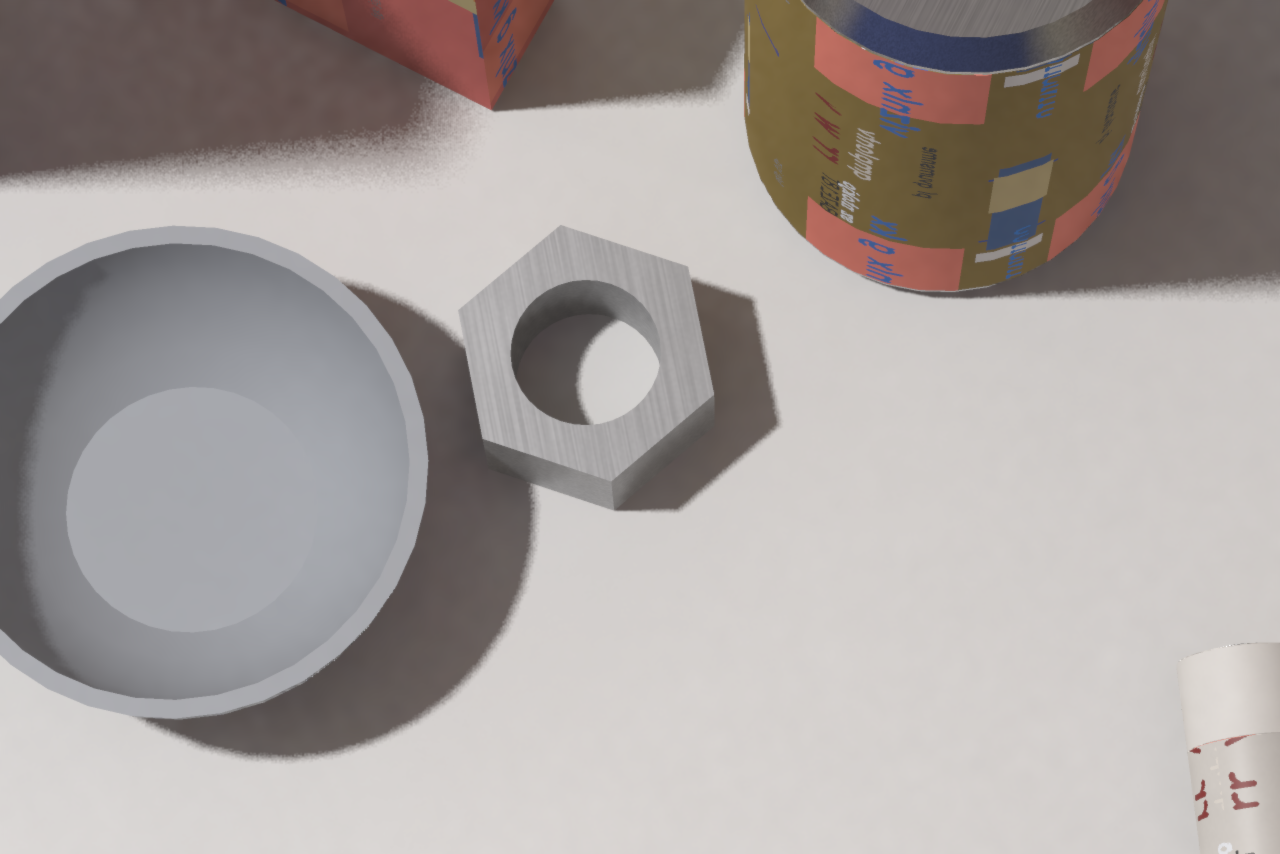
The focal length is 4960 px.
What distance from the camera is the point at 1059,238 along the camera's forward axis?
32.30 inches

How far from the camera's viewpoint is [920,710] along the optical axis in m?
0.82

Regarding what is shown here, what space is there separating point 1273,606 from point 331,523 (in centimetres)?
15.6

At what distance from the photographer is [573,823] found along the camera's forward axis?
81.2 centimetres

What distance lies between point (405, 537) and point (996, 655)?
0.10m

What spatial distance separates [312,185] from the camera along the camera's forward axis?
33.11 inches

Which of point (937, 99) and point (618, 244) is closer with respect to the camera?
point (937, 99)

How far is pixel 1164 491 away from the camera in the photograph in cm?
82.5

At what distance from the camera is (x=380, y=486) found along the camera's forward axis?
812 millimetres

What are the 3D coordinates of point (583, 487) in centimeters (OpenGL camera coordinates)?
(-0.9, -1.0, -81.7)

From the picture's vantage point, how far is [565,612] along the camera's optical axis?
0.82 meters

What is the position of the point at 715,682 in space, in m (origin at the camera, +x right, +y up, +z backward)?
(0.012, -0.042, -0.818)

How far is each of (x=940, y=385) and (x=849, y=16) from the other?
12.4 cm

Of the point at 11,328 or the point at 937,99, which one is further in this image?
the point at 11,328

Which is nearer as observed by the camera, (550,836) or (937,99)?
(937,99)

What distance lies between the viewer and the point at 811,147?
0.78m

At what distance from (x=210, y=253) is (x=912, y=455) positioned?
121 mm
